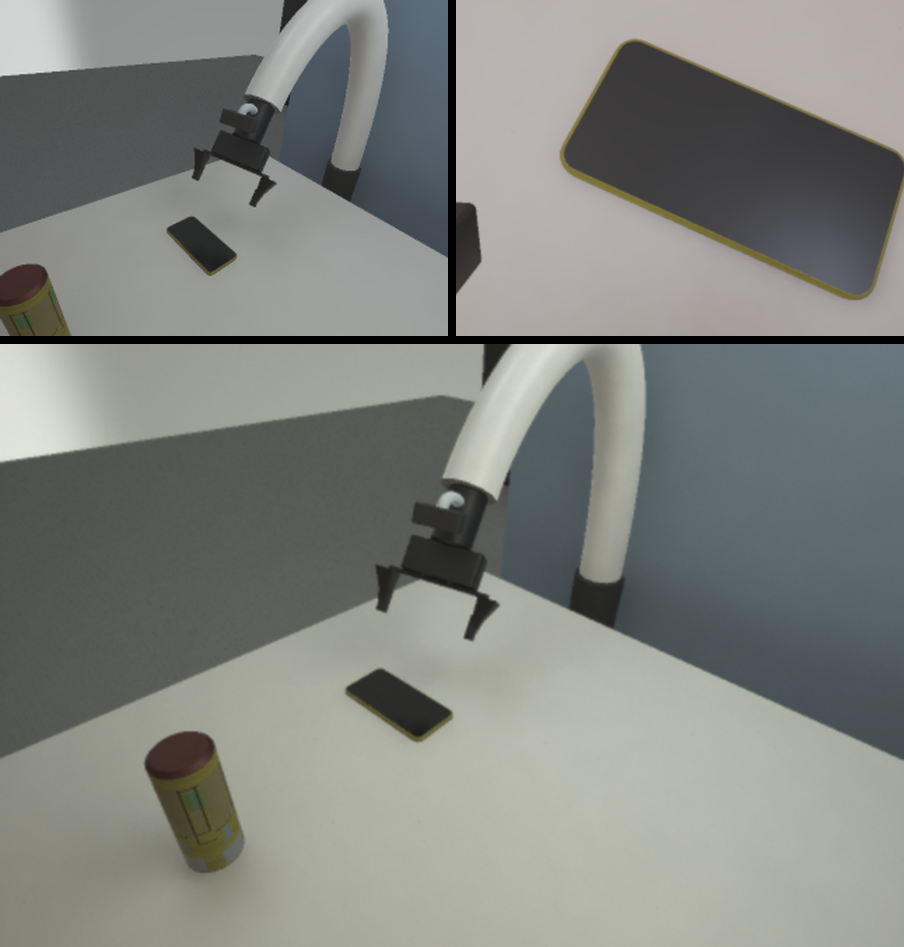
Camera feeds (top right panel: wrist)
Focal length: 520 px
With a tolerance of 0.6 inches, is the gripper pointed at the phone at (739, 167)? Return JSON.
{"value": false}
What distance is the phone at (739, 167) from the camera at, in inches? Return JSON.
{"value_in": 8.7}
